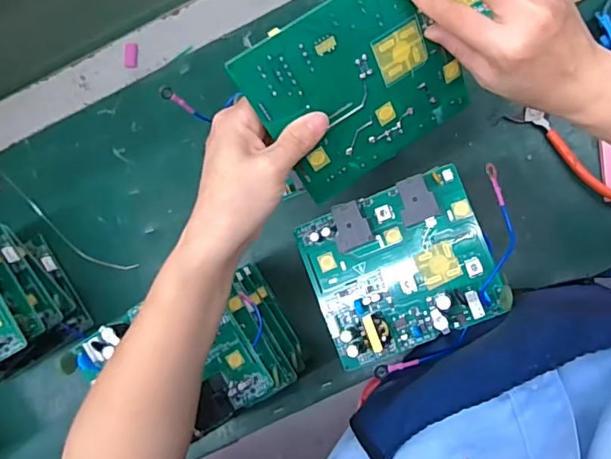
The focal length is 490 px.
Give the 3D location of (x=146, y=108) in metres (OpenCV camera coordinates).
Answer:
(-0.161, -0.127, 0.573)

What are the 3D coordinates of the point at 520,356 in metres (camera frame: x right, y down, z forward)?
(0.113, 0.067, 0.240)

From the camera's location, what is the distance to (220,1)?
0.555 m

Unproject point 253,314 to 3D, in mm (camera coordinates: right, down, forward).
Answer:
(-40, 74, 439)

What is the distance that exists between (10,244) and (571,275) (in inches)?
22.04

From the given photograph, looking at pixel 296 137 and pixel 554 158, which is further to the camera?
pixel 554 158

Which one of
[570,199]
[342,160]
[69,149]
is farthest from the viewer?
[69,149]

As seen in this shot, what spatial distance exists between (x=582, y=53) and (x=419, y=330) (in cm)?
21.1

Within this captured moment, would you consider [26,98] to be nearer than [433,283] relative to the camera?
No

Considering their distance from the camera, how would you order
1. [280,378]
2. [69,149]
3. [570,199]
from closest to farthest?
1. [280,378]
2. [570,199]
3. [69,149]

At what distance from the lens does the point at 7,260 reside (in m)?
0.537

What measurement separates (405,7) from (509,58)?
0.227ft

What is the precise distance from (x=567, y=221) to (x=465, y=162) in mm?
120

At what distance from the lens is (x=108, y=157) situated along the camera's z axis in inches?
22.91

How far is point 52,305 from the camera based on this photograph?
541mm

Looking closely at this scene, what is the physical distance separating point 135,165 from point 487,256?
0.402 metres

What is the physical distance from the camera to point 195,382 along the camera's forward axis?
0.337 metres

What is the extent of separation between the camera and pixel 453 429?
247 millimetres

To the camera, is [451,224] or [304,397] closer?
[451,224]

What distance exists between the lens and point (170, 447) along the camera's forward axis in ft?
1.083

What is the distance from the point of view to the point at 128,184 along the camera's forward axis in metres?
0.580

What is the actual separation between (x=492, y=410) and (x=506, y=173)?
0.307 meters

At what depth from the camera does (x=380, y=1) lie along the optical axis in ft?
0.909
